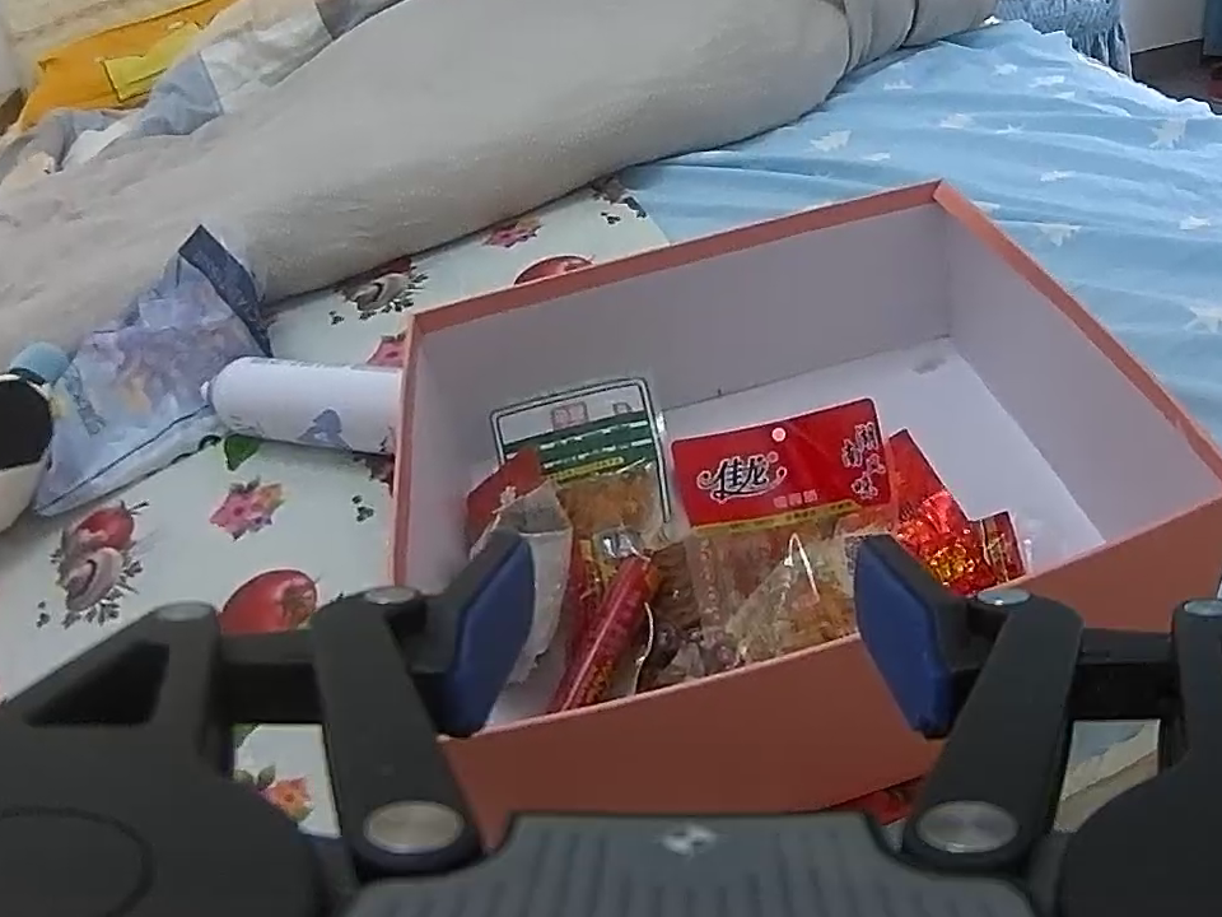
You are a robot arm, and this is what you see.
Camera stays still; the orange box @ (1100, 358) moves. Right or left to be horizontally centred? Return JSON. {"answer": "left"}
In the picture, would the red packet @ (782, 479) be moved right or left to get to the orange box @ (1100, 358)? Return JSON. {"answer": "right"}
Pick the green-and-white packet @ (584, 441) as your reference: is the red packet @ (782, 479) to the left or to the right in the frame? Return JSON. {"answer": "right"}
